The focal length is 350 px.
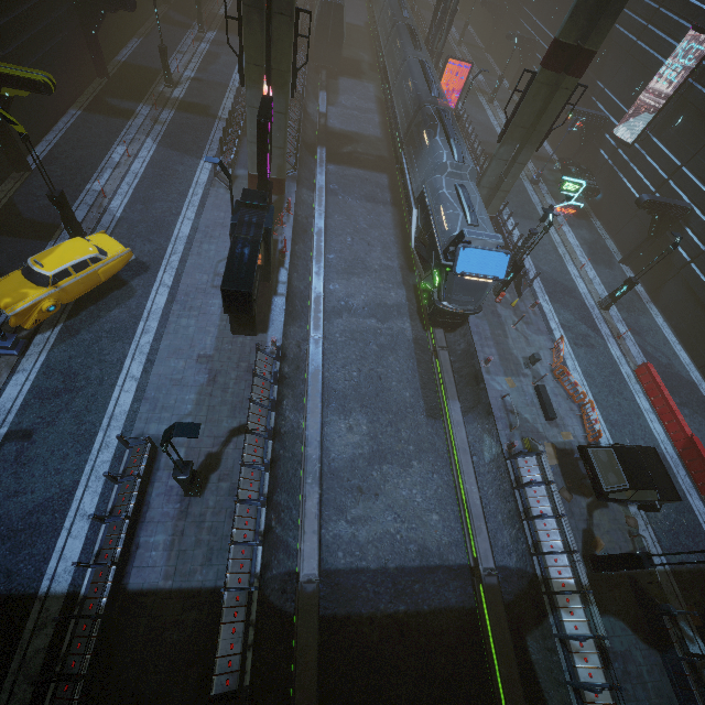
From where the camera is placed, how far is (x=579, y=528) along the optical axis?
14.4m

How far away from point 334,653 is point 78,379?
13.4 meters

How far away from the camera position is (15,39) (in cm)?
1822

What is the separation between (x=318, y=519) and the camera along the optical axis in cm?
1288

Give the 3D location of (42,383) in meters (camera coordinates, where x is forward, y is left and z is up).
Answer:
(13.11, 11.53, -1.17)

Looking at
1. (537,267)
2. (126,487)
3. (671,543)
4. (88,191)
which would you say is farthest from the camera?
(537,267)

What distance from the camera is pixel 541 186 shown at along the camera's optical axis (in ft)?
99.7

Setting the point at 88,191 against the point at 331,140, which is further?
the point at 331,140

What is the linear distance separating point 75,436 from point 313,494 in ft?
28.3

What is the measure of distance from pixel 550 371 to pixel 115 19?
4025 centimetres

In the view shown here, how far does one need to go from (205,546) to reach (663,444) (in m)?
21.4

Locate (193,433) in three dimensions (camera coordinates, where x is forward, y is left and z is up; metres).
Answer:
(7.79, 3.52, -1.79)

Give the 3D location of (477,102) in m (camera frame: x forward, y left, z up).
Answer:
(38.09, -13.51, 26.96)

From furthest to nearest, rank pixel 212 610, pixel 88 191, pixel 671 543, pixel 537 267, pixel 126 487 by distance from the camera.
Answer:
pixel 537 267 → pixel 88 191 → pixel 671 543 → pixel 126 487 → pixel 212 610

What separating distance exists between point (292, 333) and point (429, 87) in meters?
19.8

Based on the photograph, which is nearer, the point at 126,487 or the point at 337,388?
the point at 126,487

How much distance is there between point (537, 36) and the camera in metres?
39.2

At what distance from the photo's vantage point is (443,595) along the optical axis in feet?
42.7

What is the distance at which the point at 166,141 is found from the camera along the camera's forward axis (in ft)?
74.9

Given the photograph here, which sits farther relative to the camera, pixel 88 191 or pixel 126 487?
pixel 88 191

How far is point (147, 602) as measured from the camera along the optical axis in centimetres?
1038

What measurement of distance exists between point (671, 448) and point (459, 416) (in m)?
11.1

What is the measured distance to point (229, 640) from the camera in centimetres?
987
